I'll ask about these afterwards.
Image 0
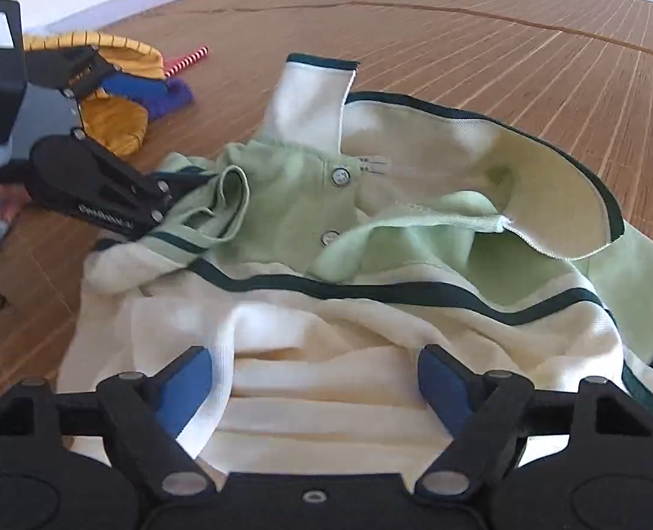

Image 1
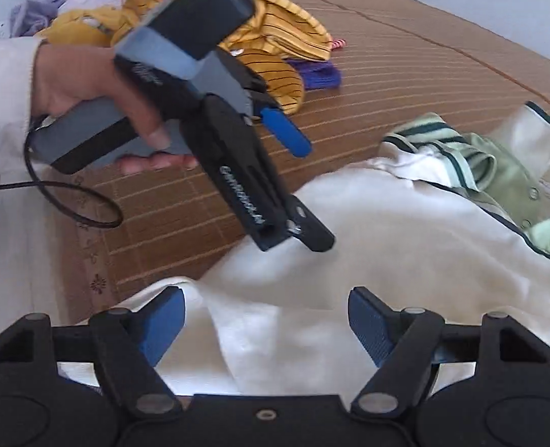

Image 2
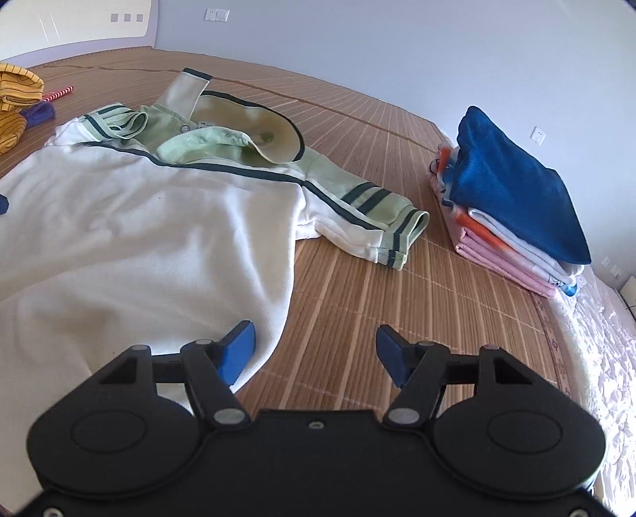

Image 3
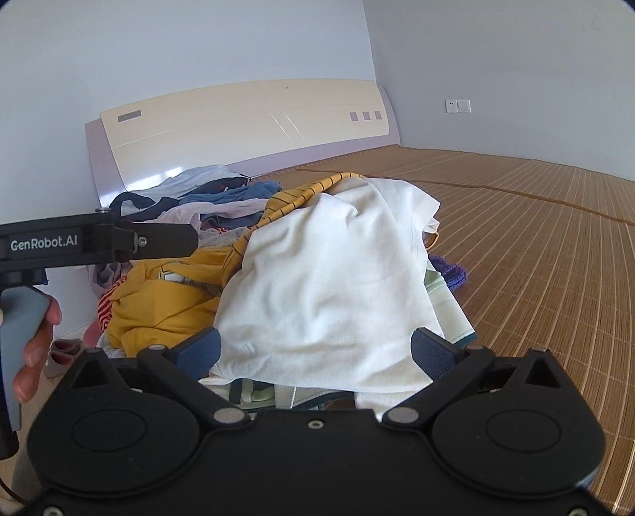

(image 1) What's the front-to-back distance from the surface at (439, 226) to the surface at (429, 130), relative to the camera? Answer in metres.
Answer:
0.079
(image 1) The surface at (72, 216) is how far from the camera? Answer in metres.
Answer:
0.274
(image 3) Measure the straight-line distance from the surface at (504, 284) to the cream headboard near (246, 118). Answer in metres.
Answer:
1.479
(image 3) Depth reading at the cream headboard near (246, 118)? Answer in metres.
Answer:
1.416
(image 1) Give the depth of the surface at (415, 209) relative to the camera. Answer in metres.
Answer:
0.266
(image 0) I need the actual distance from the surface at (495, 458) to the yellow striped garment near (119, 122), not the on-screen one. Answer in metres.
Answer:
0.425
